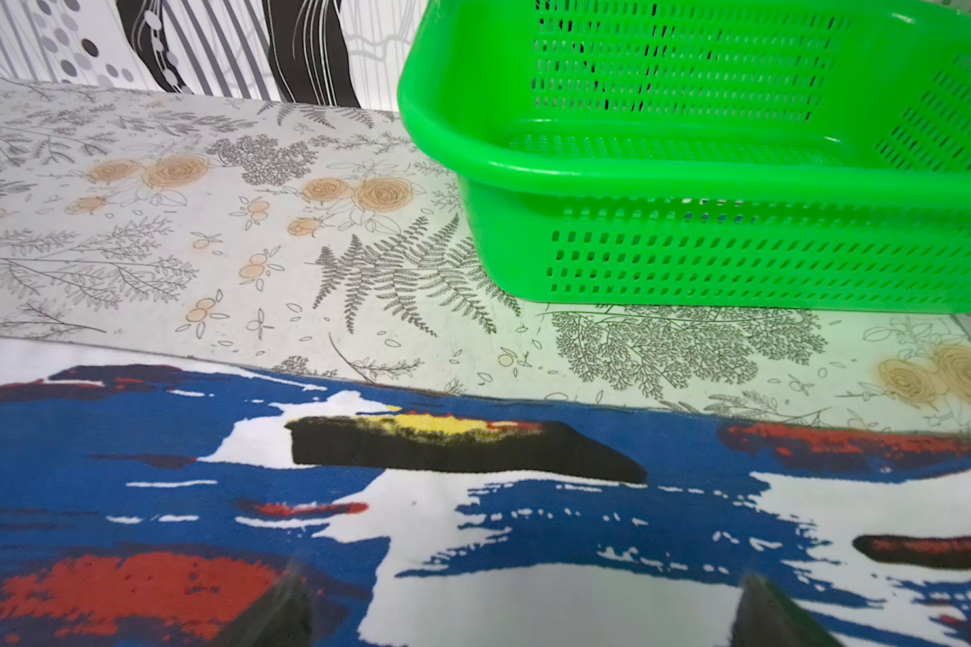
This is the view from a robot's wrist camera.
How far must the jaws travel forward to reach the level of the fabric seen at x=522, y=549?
5.6 cm
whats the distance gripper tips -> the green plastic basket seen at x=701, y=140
37.7 cm
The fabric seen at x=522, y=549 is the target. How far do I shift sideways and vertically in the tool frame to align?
0.1 cm to the left and 5.2 cm down
